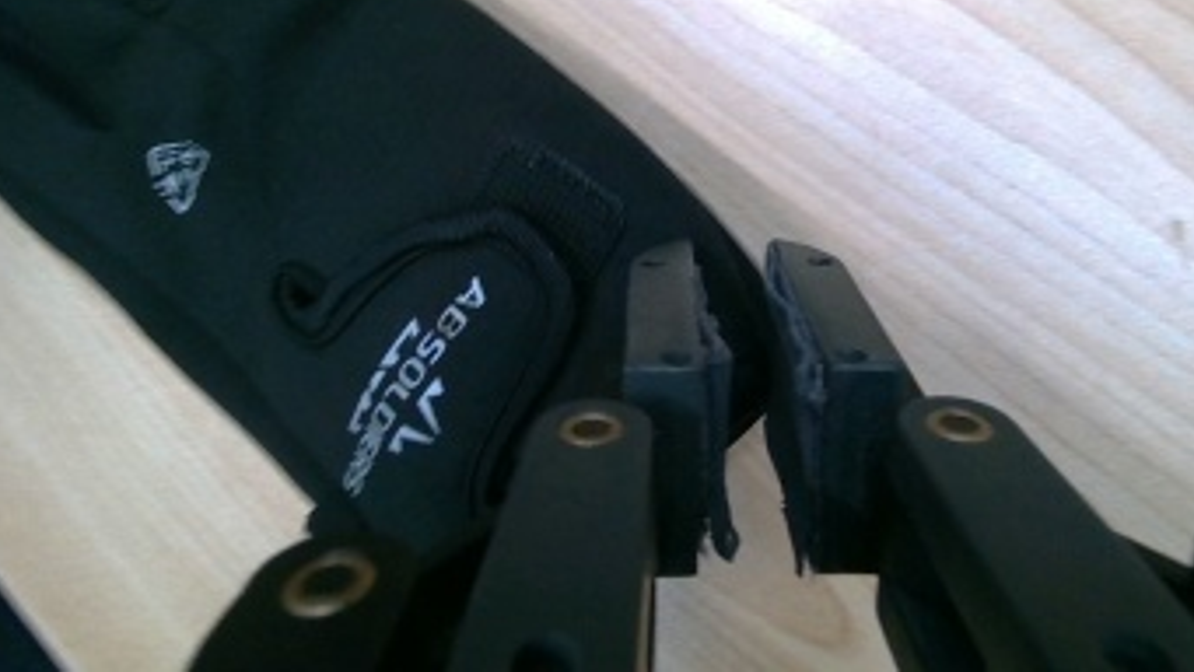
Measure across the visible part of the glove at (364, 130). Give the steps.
Physical size ≈ 10.1 cm
Endpoints: (156, 337), (481, 14)
Size in the image = √((481 - 156)² + (337 - 14)²) = 458 px
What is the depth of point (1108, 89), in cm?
15.6
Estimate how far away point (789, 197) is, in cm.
16.1
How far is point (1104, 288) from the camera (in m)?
0.149
